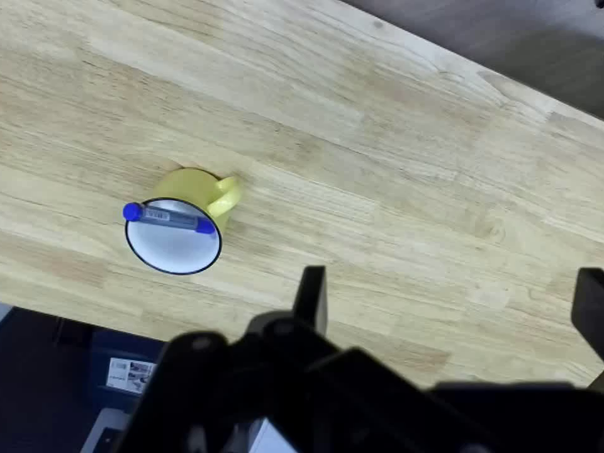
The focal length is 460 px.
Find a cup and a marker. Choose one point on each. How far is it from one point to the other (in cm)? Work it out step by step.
Cup: pixel (178, 250), depth ≈ 49.0 cm
Marker: pixel (139, 212), depth ≈ 43.7 cm
Difference across the image ≈ 4.1 cm
Depth difference = 49.0 - 43.7 = 5.3 cm
Straight-line distance = √(difference across the image² + depth difference²) = √(4.1² + 5.3²) = 6.7 cm
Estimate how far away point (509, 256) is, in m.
0.627
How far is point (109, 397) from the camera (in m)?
1.046
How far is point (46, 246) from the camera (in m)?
0.577
